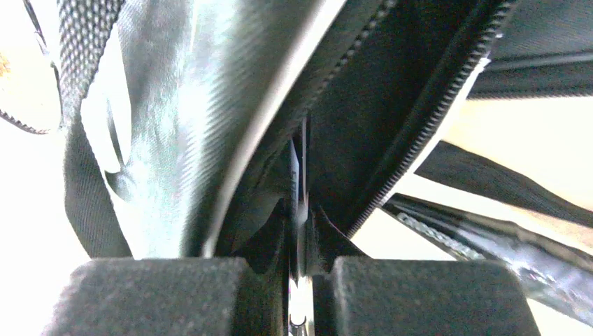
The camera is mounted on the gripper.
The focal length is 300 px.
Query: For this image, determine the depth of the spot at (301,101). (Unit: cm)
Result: 7.8 centimetres
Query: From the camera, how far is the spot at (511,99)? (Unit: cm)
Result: 11.7 centimetres
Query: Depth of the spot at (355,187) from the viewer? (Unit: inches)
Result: 5.3 inches
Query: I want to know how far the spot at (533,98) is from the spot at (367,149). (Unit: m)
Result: 0.064 metres
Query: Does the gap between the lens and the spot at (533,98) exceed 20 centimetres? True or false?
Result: false
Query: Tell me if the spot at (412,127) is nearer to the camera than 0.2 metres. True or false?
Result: true
